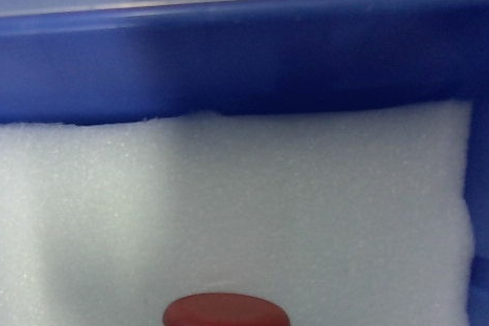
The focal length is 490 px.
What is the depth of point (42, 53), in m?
0.135
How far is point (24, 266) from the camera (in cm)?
17.7
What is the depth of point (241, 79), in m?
0.150
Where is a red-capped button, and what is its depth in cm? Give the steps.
Pixel: (215, 322)
Edge pixels: (165, 324), (289, 324)
Apparent span = 289 - 165 = 124 px
Physical span: about 3.9 cm
Depth = focal length * physical span / apparent span = 490 * 3.9 / 124 = 15.4 cm
